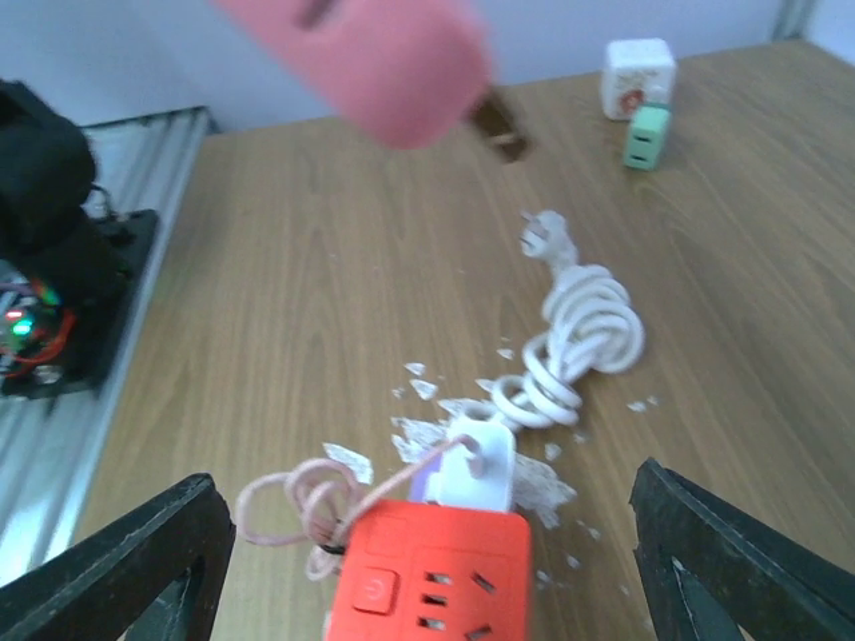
Input: How much farther forward along the gripper's pointing direction is the green adaptor than the fingertips?
[A] 12.9 centimetres
[B] 38.3 centimetres
[C] 22.2 centimetres
[D] 66.0 centimetres
Output: [B] 38.3 centimetres
Input: Is the white plug located at the right of the gripper, in this picture?
[A] Yes
[B] No
Output: [A] Yes
Input: Sideways and up-down adjustment to point the claw at the red cube?
[A] right: 0.1 centimetres, up: 7.3 centimetres
[B] right: 0.1 centimetres, down: 7.3 centimetres
Output: [B] right: 0.1 centimetres, down: 7.3 centimetres
Input: Determine whether the green adaptor is positioned to the right of the gripper in the frame.
[A] No
[B] Yes
Output: [B] Yes
Input: vertical gripper-frame offset to the green adaptor?
[A] down: 2.1 centimetres
[B] up: 2.1 centimetres
Output: [B] up: 2.1 centimetres
